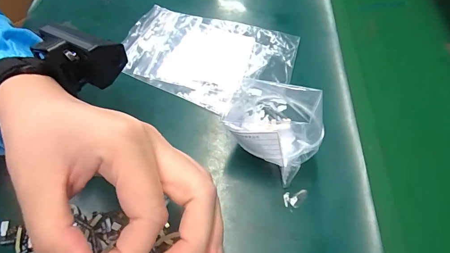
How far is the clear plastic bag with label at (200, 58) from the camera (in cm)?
33.2
